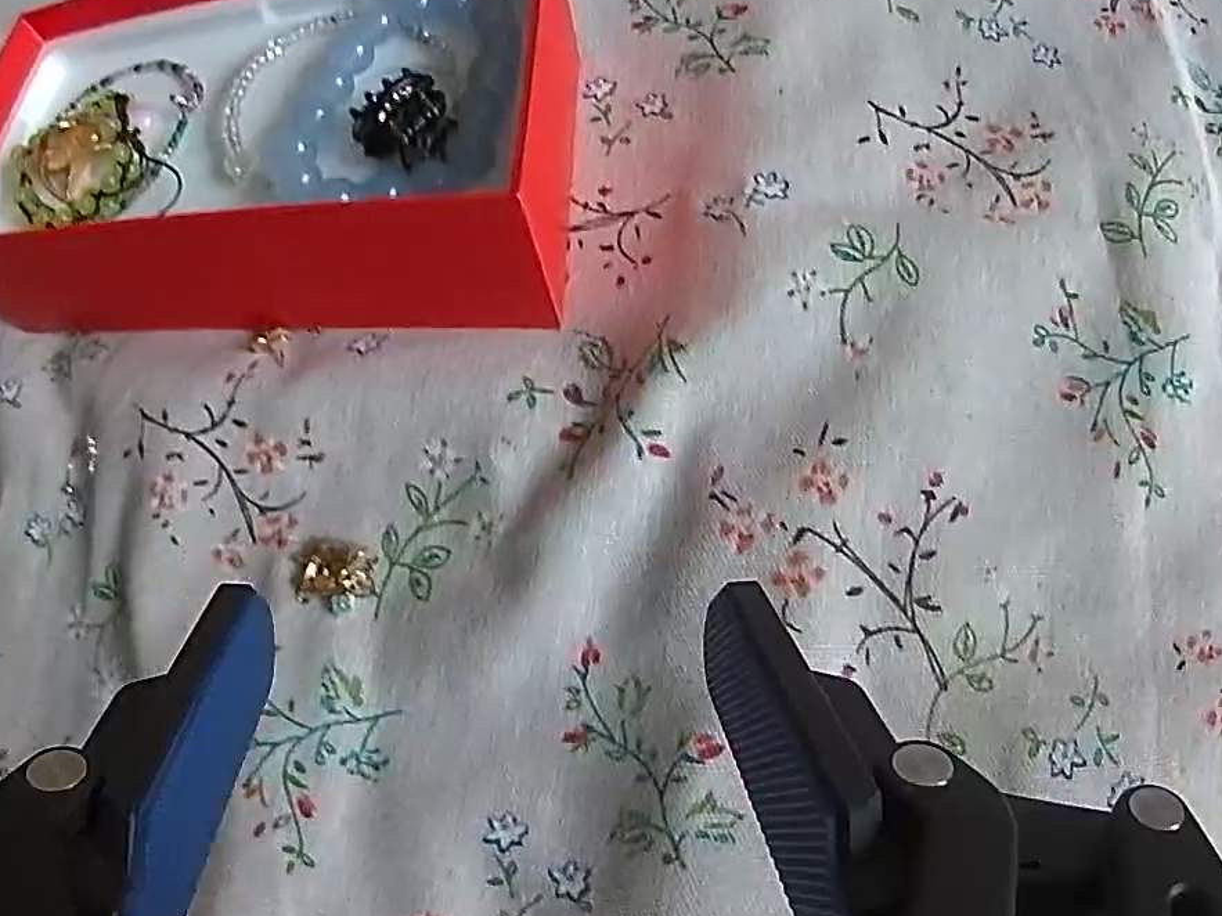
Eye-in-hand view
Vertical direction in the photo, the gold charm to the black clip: up.
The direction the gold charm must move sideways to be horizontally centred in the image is right.
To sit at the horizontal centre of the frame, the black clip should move right.
